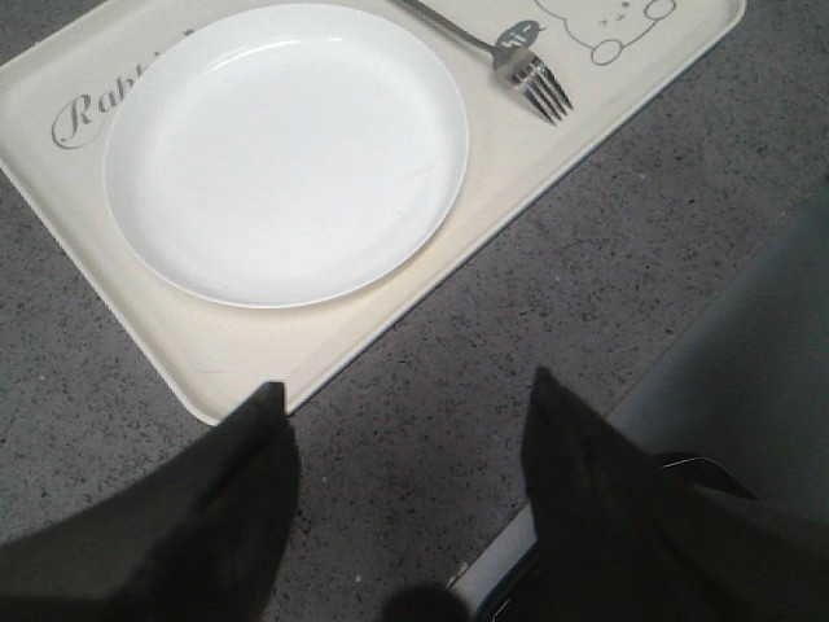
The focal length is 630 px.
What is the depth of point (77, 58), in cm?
37.6
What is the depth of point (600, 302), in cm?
30.0
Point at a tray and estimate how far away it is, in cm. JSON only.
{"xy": [214, 350], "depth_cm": 29.7}
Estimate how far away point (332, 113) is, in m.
0.348
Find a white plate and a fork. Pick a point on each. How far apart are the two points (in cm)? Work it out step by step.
White plate: at (289, 149), depth ≈ 34.0 cm
Fork: at (516, 65), depth ≈ 33.8 cm
Offset in the image plane ≈ 12.8 cm
Depth offset = 34.0 − 33.8 = 0.2 cm
Total distance = √(offset in the image plane² + depth offset²) = √(12.8² + 0.2²) = 12.8 cm
